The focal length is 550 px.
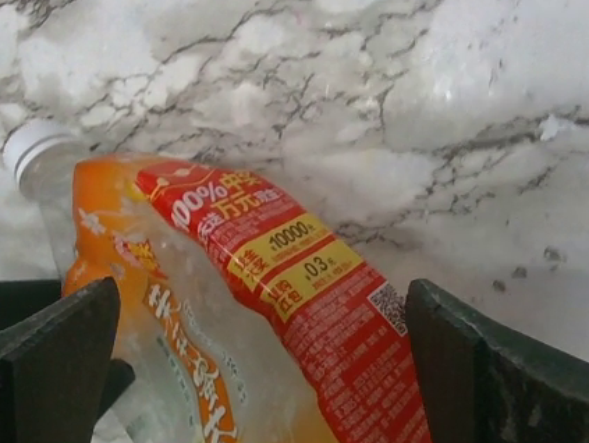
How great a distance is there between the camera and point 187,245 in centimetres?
16.4

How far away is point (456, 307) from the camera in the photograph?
119 millimetres

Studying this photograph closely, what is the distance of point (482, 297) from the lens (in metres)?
0.177

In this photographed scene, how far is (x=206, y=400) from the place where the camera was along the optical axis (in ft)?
0.550

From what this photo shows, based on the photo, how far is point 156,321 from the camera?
182 millimetres

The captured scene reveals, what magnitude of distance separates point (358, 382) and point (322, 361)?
0.41 inches

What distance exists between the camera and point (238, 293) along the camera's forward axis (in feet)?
0.494

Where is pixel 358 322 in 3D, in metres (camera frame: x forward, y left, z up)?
(0.146, -0.017, -0.027)

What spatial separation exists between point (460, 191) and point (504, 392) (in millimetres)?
99

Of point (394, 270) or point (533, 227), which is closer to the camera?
point (533, 227)

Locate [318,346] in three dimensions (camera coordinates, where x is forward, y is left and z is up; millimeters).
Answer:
(140, -6, -32)

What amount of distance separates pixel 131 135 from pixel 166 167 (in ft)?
0.260

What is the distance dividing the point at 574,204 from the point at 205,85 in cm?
14.0

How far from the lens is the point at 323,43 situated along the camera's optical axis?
0.191 m

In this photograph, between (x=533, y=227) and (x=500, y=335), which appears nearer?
(x=500, y=335)

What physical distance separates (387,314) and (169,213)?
0.069 metres

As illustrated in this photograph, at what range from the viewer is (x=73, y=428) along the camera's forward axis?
4.65 inches

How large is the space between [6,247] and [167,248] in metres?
0.187

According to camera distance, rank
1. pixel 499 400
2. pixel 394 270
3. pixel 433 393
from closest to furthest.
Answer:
pixel 499 400, pixel 433 393, pixel 394 270

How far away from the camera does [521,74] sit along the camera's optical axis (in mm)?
161

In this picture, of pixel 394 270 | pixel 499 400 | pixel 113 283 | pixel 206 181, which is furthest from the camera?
pixel 394 270

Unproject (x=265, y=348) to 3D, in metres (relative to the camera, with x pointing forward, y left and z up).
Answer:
(0.149, 0.008, -0.035)
